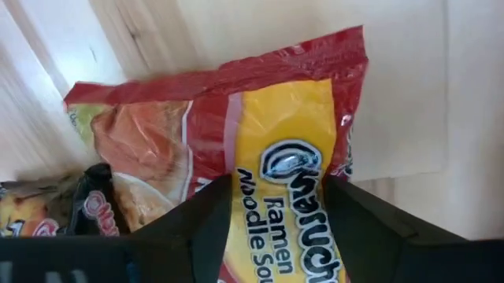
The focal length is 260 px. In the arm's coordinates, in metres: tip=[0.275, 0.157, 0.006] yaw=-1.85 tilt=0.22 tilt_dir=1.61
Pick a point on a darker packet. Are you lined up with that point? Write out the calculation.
Darker packet: pixel (90, 212)
Going straight down, the gripper lands at: (280, 187)
Gap right in the picture ≈ -0.081 m
Gap up in the picture ≈ -0.012 m
Picture right, in the arm's axes = (cos(yaw), sin(yaw)) = (cos(-1.85), sin(-1.85)) = (-0.276, -0.961)
Picture up, in the arm's axes = (-sin(yaw), cos(yaw)) = (0.961, -0.276)
Move = gap right × picture right + gap up × picture up = -0.081 × (-0.276, -0.961) + (-0.012) × (0.961, -0.276) = (0.011, 0.081) m
Goal = tip + move = (0.275, 0.157) + (0.011, 0.081) = (0.286, 0.238) m
Length of the move = √(0.011² + 0.081²) = 0.082 m
Lined up (within 0.02 m)? 0.082 ≥ 0.02, so no
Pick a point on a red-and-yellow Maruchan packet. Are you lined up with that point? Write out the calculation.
Red-and-yellow Maruchan packet: pixel (260, 149)
Going straight down, the gripper lands at: (280, 187)
Gap right in the picture ≈ -0.006 m
Gap up in the picture ≈ 0.023 m
Picture right, in the arm's axes = (cos(yaw), sin(yaw)) = (cos(-1.85), sin(-1.85)) = (-0.276, -0.961)
Picture up, in the arm's axes = (-sin(yaw), cos(yaw)) = (0.961, -0.276)
Move = gap right × picture right + gap up × picture up = -0.006 × (-0.276, -0.961) + 0.023 × (0.961, -0.276) = (0.024, -0.001) m
Goal = tip + move = (0.275, 0.157) + (0.024, -0.001) = (0.299, 0.156) m
Length of the move = √(0.024² + (-0.001)²) = 0.024 m
Lined up (within 0.02 m)? 0.024 ≥ 0.02, so no
